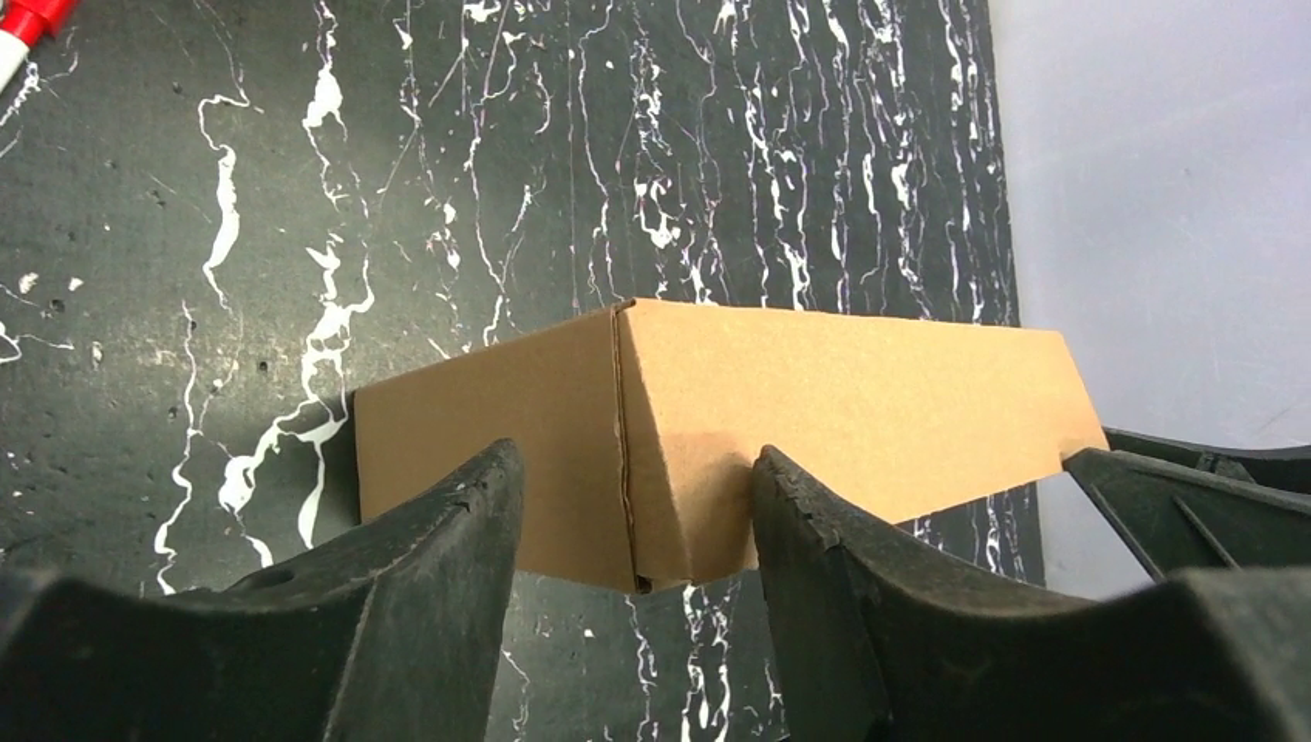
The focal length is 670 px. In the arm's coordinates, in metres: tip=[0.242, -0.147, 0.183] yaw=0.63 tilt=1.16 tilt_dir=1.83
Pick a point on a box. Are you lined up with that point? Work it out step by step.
Box: pixel (744, 425)
Spot straight below the gripper: (632, 456)
Gap right in the picture ≈ 0.024 m
Gap up in the picture ≈ 0.008 m
Picture right, in the arm's axes = (cos(yaw), sin(yaw)) = (cos(0.63), sin(0.63)) = (0.808, 0.589)
Picture up, in the arm's axes = (-sin(yaw), cos(yaw)) = (-0.589, 0.808)
Move = gap right × picture right + gap up × picture up = 0.024 × (0.808, 0.589) + 0.008 × (-0.589, 0.808) = (0.015, 0.021) m
New position = tip + move = (0.242, -0.147) + (0.015, 0.021) = (0.257, -0.126) m
Distance to move = √(0.015² + 0.021²) = 0.026 m
Lined up (within 0.02 m)? 0.026 ≥ 0.02, so no
